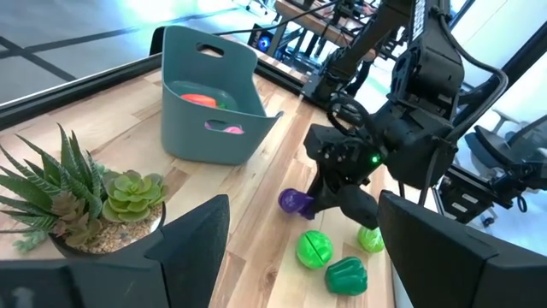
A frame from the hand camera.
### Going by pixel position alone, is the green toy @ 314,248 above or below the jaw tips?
below

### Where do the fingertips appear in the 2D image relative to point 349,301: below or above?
above

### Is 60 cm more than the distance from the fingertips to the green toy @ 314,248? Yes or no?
yes

